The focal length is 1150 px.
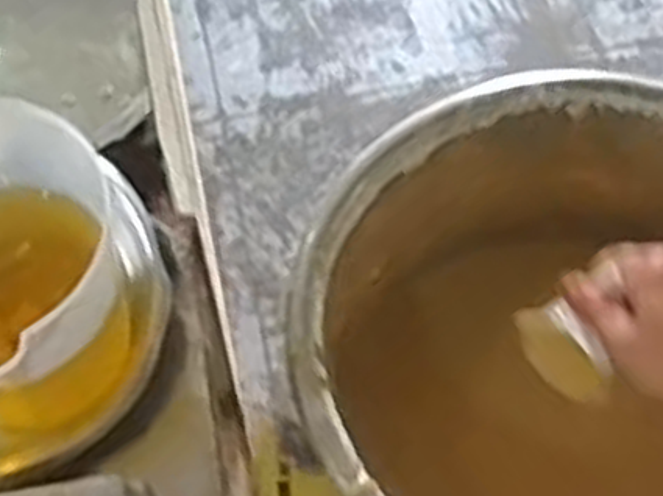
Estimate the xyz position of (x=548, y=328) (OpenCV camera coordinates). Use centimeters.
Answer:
(13.0, 4.8, 69.2)

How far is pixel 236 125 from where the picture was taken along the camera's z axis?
1807 millimetres

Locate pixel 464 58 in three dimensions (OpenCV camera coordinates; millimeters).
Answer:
(214, -305, 1889)

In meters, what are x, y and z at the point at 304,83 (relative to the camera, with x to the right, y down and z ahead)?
(-0.043, -0.263, 1.868)

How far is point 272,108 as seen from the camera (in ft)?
6.033

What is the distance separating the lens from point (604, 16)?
1.912 m

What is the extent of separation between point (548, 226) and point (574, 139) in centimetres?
8.2

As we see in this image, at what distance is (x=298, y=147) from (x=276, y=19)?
0.889 ft

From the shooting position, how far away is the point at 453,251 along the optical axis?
841mm

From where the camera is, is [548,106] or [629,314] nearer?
[629,314]

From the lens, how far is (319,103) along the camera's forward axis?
6.082 feet

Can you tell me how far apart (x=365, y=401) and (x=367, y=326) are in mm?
56

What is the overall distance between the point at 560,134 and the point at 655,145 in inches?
2.40

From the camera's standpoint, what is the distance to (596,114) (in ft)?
2.468

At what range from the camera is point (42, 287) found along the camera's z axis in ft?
1.962

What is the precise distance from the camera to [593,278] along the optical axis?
2.039 feet

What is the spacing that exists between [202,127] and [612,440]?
3.628ft

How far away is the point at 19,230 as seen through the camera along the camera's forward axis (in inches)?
23.35

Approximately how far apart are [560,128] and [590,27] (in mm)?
1200
